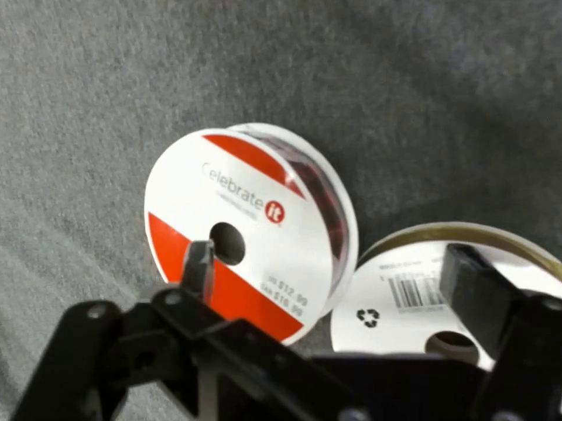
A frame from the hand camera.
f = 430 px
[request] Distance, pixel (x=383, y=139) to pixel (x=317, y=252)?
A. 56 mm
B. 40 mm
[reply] A. 56 mm
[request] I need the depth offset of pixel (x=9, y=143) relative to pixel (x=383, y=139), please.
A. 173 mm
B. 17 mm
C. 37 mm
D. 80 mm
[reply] D. 80 mm
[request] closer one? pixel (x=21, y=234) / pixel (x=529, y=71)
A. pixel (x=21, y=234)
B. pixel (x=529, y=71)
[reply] B. pixel (x=529, y=71)
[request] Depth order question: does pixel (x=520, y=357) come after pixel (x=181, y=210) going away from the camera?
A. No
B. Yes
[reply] A. No
